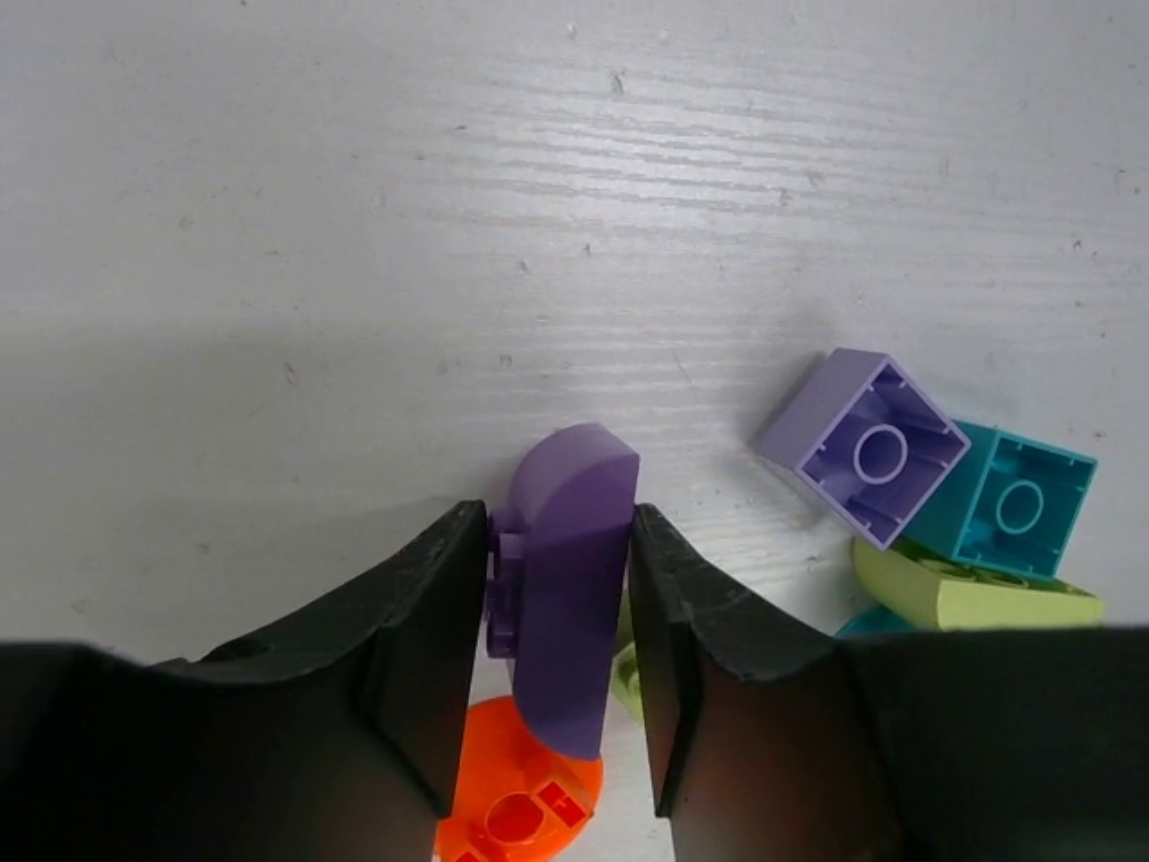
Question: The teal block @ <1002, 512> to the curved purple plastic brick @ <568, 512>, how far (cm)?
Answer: 11.1 cm

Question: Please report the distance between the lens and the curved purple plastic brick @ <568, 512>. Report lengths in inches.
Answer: 5.1 in

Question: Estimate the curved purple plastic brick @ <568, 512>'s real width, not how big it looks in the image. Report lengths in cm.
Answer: 2.4 cm

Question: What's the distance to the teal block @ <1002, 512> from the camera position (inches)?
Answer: 6.6 in

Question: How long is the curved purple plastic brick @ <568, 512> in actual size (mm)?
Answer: 62 mm

